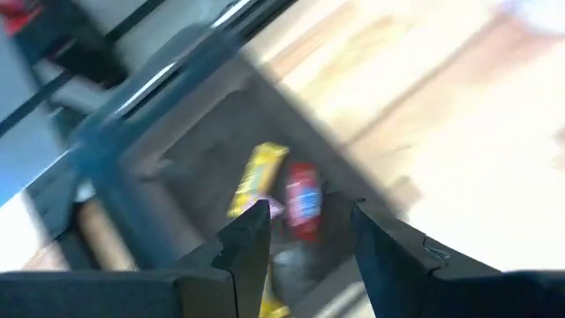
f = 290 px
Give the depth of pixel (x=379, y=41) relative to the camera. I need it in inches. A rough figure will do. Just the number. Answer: 10
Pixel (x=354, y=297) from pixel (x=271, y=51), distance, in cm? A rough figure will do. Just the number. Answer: 22
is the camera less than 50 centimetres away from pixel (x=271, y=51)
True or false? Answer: true
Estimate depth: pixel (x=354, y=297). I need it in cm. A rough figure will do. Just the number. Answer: 22
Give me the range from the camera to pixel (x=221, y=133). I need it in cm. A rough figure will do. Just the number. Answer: 26
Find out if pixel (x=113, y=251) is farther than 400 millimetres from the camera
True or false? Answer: false
